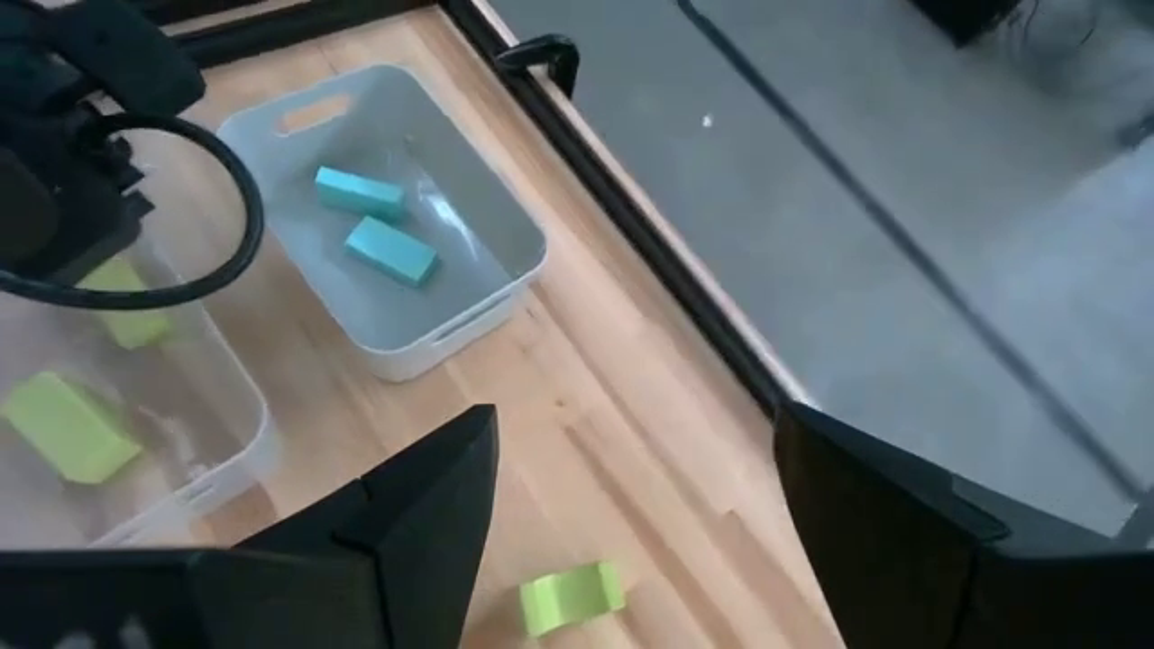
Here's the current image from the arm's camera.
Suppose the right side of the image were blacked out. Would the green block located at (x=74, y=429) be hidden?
no
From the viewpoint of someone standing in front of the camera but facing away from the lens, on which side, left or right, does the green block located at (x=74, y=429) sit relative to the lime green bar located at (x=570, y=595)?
left
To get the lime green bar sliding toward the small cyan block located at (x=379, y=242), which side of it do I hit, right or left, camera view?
right
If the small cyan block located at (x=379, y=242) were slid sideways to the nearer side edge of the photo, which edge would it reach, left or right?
left
